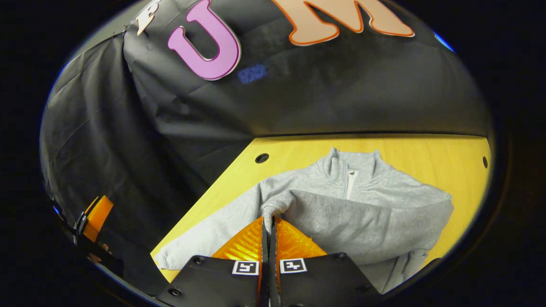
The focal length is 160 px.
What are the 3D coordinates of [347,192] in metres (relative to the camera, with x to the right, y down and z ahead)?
(0.160, 0.095, 0.287)

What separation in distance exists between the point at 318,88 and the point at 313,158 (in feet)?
0.745

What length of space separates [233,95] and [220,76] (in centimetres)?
8.7

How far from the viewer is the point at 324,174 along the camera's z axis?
341 mm

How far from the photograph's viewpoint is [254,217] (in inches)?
11.77

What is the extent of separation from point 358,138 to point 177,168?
2.929 ft

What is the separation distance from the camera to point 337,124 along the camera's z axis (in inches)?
16.41

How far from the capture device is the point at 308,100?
0.394 metres

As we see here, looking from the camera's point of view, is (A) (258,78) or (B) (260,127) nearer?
(A) (258,78)

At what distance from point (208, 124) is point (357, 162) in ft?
1.811

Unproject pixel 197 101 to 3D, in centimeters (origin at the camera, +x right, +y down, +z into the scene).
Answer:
(-28.6, -22.4, 49.6)

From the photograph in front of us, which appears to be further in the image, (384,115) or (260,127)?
(260,127)

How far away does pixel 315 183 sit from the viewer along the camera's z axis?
0.342 metres

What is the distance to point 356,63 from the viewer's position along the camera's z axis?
25.3 centimetres

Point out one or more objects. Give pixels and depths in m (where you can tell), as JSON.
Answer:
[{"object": "zip collar", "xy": [351, 166], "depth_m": 0.338}, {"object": "yellow worktop", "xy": [435, 154]}, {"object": "grey garment", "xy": [365, 201]}]

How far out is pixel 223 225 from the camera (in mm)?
310

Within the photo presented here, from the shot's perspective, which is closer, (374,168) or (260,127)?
(374,168)

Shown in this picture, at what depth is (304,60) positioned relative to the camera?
0.986 feet
